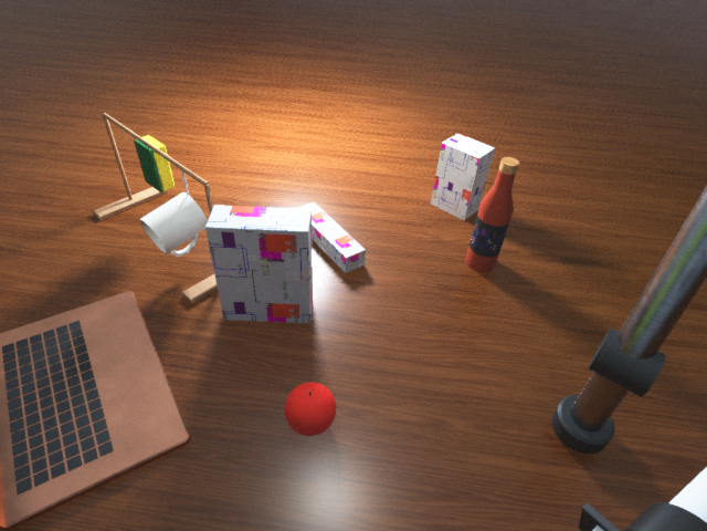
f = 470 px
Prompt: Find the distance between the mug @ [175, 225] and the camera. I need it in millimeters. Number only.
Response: 803

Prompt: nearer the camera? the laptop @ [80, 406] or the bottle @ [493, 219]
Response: laptop

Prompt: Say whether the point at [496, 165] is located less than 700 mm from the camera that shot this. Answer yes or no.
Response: No.

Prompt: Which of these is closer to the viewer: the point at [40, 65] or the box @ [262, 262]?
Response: box @ [262, 262]

